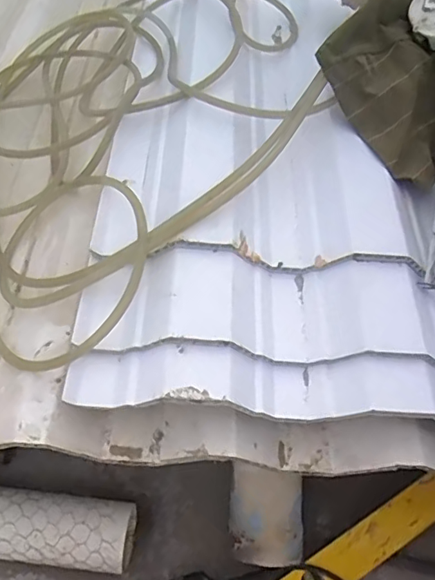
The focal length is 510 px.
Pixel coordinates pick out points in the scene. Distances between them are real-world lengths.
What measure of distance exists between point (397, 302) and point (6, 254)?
1.350 ft

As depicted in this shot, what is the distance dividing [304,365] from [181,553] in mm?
369

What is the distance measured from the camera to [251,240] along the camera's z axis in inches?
19.64

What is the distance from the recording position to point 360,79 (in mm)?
539

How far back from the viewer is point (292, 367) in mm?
460

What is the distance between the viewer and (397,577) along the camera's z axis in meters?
0.667

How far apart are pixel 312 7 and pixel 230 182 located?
390mm

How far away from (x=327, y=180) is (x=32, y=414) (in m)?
0.371

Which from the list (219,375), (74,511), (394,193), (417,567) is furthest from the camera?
(417,567)

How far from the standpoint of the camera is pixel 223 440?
1.435ft

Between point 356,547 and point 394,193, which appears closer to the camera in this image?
point 394,193

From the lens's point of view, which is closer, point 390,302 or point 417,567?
point 390,302

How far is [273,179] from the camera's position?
0.541m

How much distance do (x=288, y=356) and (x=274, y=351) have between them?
1.4 centimetres

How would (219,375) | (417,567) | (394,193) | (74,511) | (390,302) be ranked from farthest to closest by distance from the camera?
1. (417,567)
2. (74,511)
3. (394,193)
4. (390,302)
5. (219,375)

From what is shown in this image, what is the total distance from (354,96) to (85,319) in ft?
1.206

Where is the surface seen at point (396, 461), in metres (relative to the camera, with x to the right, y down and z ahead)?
(0.150, 0.143, 0.446)

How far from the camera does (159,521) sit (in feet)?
2.284

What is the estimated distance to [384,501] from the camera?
2.345 ft

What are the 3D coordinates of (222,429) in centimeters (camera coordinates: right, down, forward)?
(0.4, 11.7, 44.1)

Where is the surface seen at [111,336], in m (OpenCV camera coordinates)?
(-0.093, 0.040, 0.447)

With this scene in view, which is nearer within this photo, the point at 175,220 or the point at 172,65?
the point at 175,220

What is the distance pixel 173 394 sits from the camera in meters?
0.407
